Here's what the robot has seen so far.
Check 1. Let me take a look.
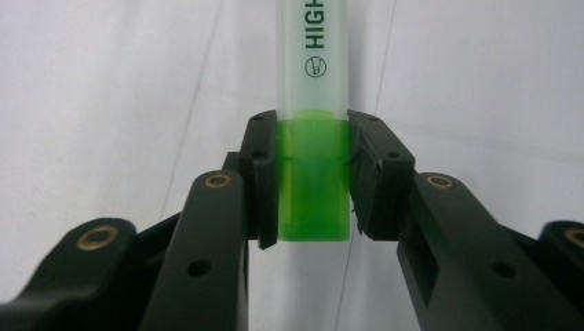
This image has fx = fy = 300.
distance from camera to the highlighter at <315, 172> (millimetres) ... 90
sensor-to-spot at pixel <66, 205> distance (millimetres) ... 156
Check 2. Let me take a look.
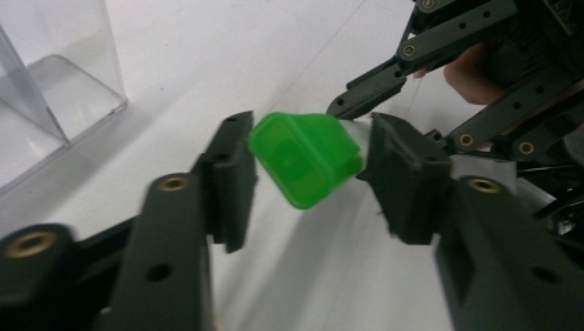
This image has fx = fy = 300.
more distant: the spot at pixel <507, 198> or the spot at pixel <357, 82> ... spot at pixel <357, 82>
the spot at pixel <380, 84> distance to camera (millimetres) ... 132
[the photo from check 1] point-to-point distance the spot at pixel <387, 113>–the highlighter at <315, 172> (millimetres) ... 69
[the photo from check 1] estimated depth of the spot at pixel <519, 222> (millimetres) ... 133
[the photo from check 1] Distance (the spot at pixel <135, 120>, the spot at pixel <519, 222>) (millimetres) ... 193
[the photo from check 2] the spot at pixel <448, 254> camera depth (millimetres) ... 78
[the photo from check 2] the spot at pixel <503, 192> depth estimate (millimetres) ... 75
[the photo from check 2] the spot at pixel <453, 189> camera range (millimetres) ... 79
